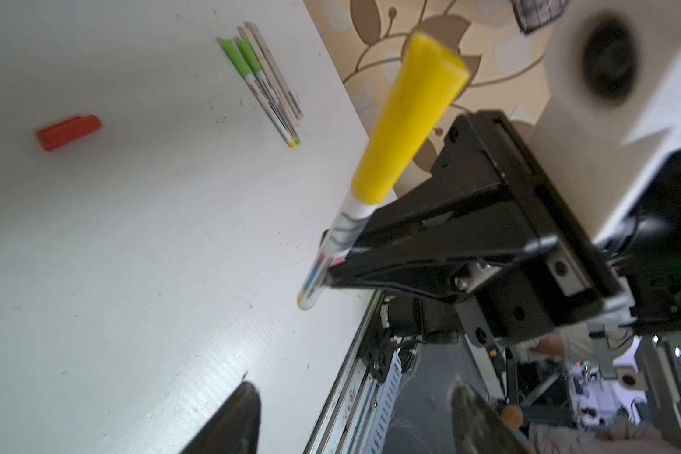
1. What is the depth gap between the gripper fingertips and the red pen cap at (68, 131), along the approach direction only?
I'd say 168 mm.
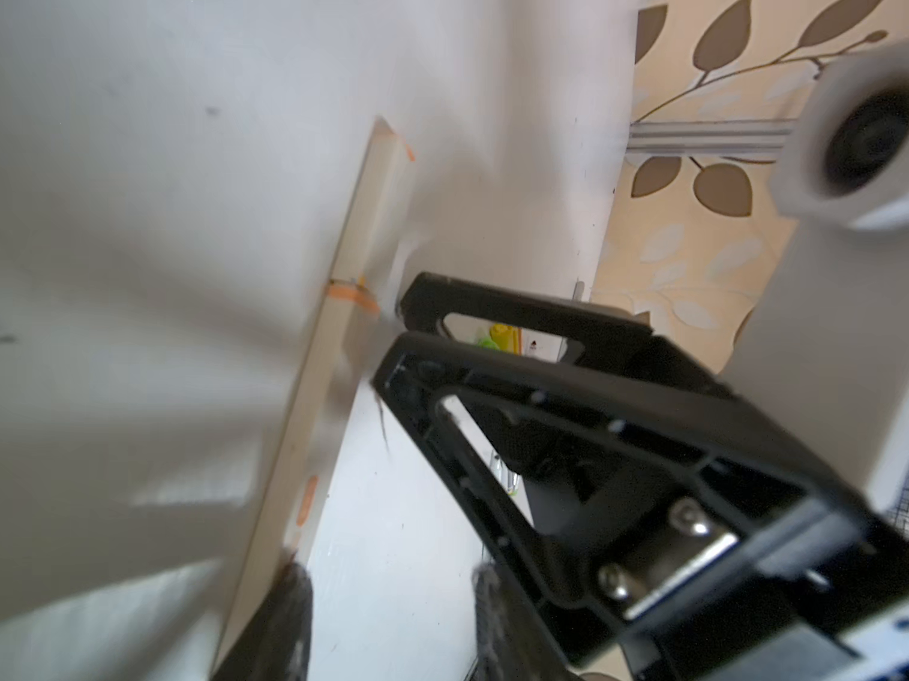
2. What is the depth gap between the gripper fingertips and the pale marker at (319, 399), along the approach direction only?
I'd say 25 mm.
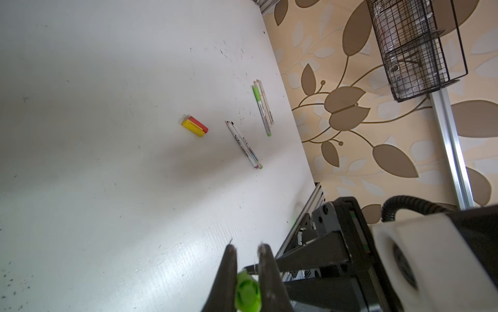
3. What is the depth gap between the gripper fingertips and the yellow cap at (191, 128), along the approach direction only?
I'd say 240 mm.
